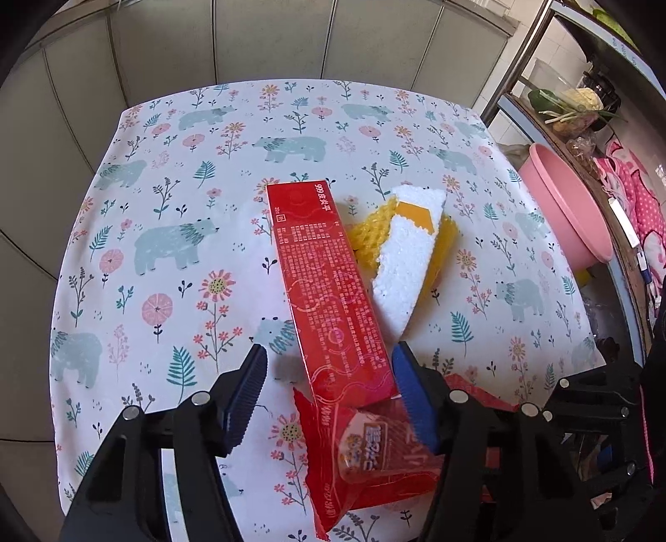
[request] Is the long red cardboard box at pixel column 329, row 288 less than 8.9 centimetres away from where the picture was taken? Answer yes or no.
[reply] No
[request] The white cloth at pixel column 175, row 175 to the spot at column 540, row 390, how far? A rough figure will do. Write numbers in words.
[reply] Thirty-five centimetres
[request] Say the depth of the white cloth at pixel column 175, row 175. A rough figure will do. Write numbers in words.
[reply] Seventeen centimetres
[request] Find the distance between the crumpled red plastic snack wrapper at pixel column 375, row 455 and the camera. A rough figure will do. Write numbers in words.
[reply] Nine centimetres
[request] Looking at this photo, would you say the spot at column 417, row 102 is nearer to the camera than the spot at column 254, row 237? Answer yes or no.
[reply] No
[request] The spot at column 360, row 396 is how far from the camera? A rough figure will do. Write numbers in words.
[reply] Eleven centimetres
